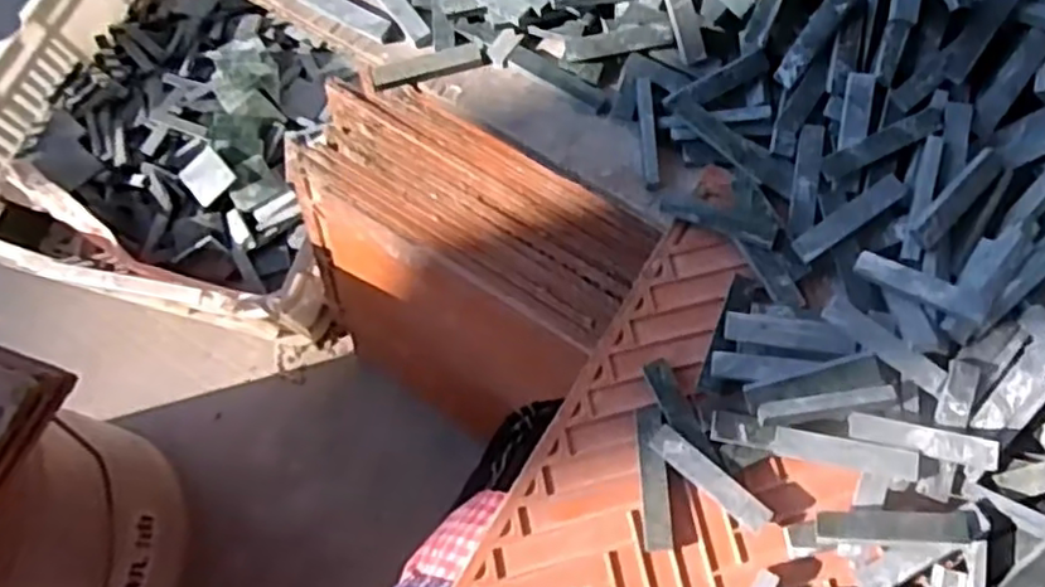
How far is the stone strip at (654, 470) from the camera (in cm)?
37.3
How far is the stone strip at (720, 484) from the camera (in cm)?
37.1
